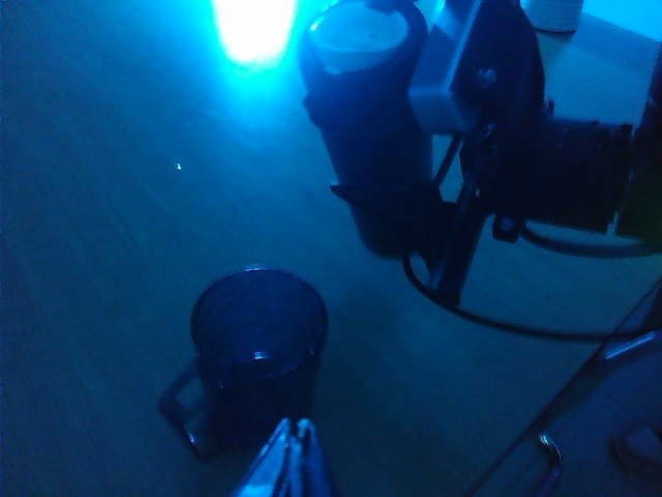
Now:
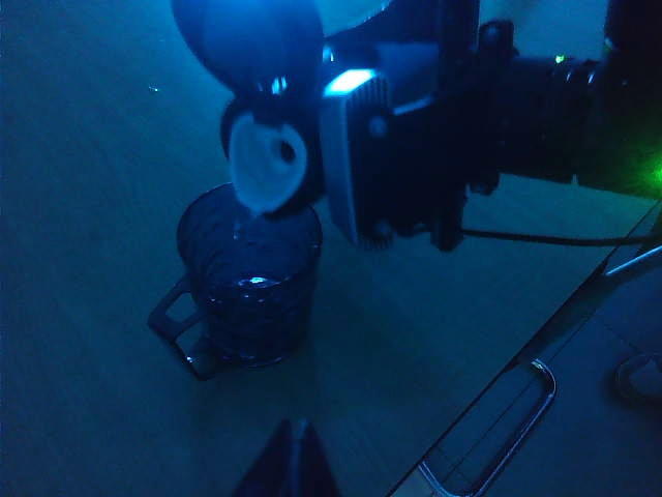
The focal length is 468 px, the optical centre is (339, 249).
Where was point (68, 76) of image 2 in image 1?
[100, 152]
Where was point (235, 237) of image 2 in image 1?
[243, 319]
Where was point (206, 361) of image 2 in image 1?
[208, 443]
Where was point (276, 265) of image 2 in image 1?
[282, 344]
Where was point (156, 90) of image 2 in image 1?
[180, 167]
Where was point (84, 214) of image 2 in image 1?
[104, 286]
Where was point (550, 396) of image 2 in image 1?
[557, 469]
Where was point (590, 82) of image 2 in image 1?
moved
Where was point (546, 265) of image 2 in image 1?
[544, 352]
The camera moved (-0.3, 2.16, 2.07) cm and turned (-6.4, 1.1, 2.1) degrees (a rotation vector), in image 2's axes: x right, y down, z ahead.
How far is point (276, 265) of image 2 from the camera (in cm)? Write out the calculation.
In image 1: (282, 344)
Lens distortion: small
Corrected for the turn = (282, 344) rotated by (6.4, -1.1, -2.1) degrees = (276, 293)
Parallax in y = 293 - 265 = 28 px
Pixels from centre = 293 - 249 = 44 px
Depth = (focal length × move down - pixels from centre × move ahead) / parallax = (468 × 2.16 - 44 × 2.07) / 28 = (1010.88 - 91.08) / 28 = 919.8 / 28 = 32.9 cm
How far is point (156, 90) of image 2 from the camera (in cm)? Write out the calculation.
In image 1: (180, 167)
Lens distortion: small
Corrected for the turn = (180, 167) rotated by (6.4, -1.1, -2.1) degrees = (162, 117)
Parallax in y = 117 - 90 = 27 px
Pixels from centre = 117 - 249 = -132 px
Depth = (focal length × move down - pixels from centre × move ahead) / parallax = (468 × 2.16 - (-132) × 2.07) / 27 = (1010.88 - (-273.24)) / 27 = 1284.12 / 27 = 47.6 cm
